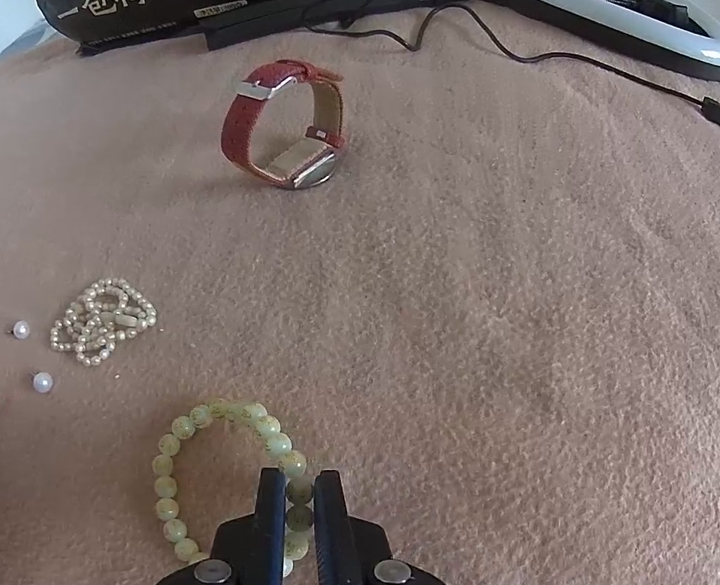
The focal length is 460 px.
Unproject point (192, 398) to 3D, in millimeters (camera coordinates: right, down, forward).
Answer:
(-58, 36, 151)

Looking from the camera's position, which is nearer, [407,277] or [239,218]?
[407,277]

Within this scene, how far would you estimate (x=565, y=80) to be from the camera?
24.5 cm

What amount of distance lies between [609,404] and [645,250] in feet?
0.246

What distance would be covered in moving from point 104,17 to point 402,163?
1.039 feet

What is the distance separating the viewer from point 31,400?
0.155m

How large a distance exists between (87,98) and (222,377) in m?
0.282

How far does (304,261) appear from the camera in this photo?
179 millimetres

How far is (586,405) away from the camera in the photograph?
0.138 m

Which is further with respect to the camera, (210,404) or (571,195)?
(571,195)

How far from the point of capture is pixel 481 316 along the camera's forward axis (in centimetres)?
16.0

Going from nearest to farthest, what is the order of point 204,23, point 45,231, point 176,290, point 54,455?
point 54,455
point 176,290
point 45,231
point 204,23

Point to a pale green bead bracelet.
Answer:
[167,486]

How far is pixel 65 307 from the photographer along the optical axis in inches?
7.11

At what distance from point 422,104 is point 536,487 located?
19.2 cm

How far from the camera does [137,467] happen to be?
0.452ft

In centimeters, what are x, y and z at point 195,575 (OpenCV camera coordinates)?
(-2.7, 4.8, 6.4)

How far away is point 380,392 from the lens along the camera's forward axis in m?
0.147
